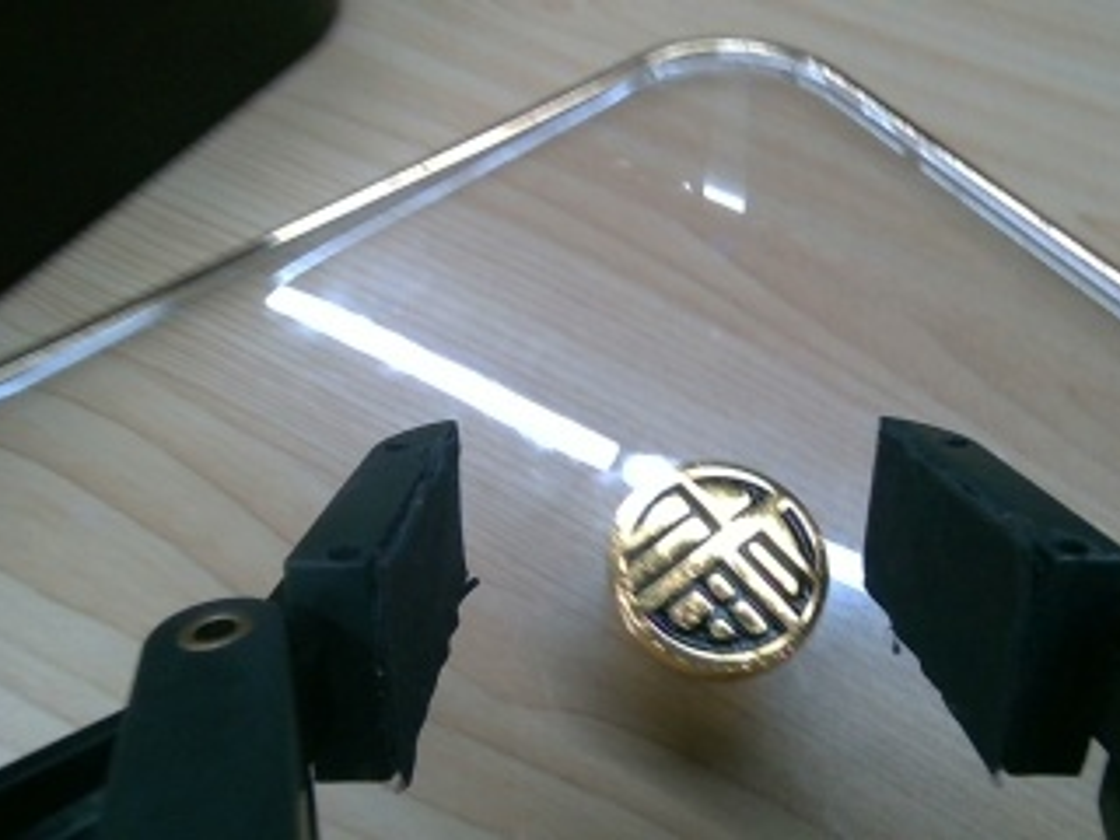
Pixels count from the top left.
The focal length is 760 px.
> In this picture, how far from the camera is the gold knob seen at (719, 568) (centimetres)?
approximately 13.5 centimetres
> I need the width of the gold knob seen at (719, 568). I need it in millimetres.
approximately 38 millimetres
